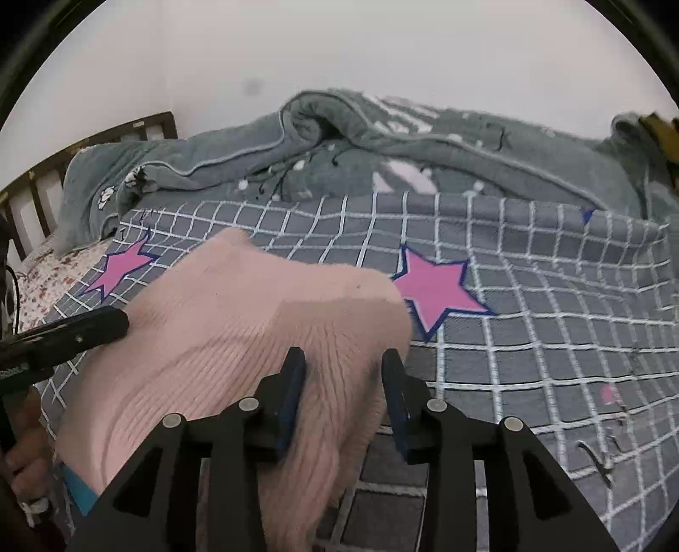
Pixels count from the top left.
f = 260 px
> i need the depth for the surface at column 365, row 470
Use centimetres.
11.8 cm
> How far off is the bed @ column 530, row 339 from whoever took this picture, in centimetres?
17.9 cm
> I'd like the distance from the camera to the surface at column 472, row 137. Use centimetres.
31.8 cm
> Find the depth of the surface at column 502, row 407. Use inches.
5.4 in
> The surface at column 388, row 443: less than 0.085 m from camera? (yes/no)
no
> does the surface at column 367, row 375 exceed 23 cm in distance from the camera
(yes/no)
no
